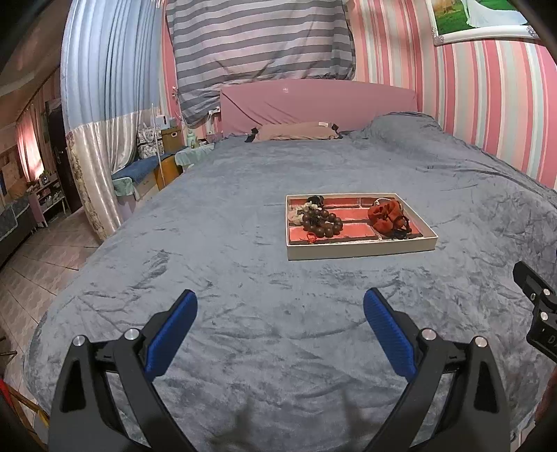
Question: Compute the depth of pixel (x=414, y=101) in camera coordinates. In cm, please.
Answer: 158.6 centimetres

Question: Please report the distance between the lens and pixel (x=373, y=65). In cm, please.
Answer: 153.6 centimetres

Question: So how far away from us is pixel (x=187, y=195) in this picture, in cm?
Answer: 72.6 centimetres

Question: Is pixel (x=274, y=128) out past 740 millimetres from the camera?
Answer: yep

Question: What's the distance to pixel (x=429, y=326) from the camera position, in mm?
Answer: 239 millimetres

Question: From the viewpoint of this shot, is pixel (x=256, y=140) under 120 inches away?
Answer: yep

